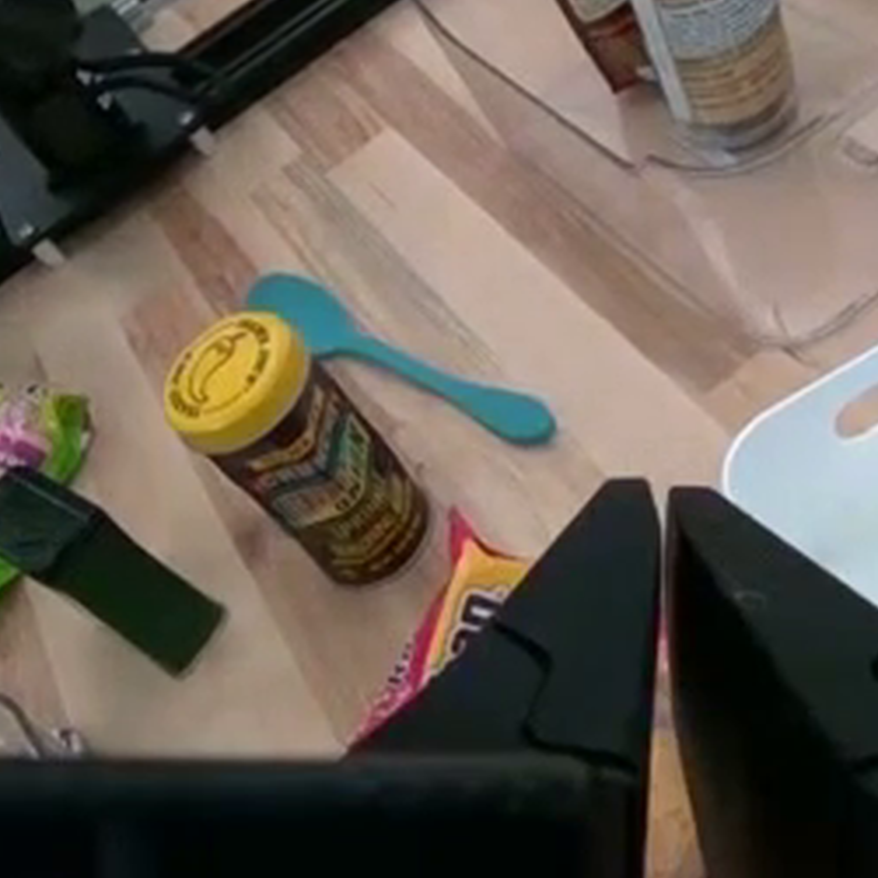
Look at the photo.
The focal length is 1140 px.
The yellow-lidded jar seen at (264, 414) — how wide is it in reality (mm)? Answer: 46 mm
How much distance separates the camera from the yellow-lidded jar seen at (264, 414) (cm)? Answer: 35.5 cm
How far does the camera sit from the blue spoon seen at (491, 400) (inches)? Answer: 18.2 in
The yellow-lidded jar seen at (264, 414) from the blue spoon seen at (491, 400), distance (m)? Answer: 0.126 m
